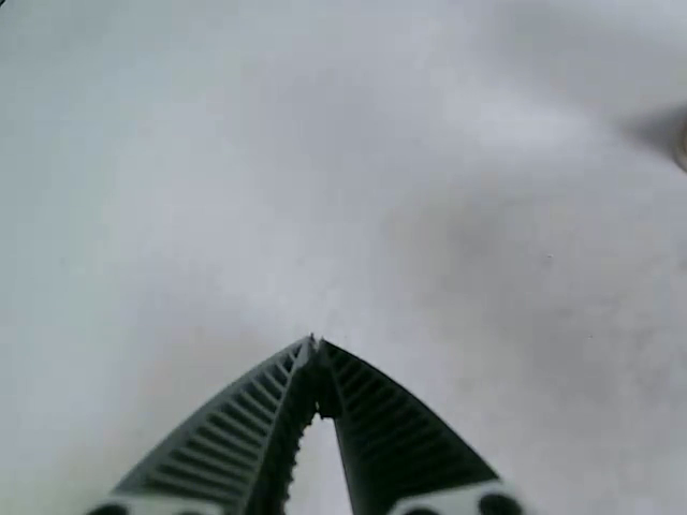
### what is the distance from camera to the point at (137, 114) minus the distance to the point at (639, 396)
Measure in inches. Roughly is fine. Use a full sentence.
The extra depth of the point at (137, 114) over the point at (639, 396) is 6 inches.

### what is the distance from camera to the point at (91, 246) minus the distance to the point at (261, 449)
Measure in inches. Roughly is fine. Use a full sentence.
The extra depth of the point at (91, 246) over the point at (261, 449) is 7 inches.

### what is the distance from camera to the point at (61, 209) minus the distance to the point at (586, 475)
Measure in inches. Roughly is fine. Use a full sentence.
The extra depth of the point at (61, 209) over the point at (586, 475) is 5 inches.

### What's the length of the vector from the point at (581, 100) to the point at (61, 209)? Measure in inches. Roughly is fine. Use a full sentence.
The estimated distance from the point at (61, 209) to the point at (581, 100) is 12 inches.

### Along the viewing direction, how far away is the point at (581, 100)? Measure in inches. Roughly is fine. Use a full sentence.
The estimated depth of the point at (581, 100) from the camera is 10 inches.

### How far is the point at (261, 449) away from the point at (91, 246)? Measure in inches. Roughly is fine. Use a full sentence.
The distance from the point at (261, 449) to the point at (91, 246) is 9 inches.

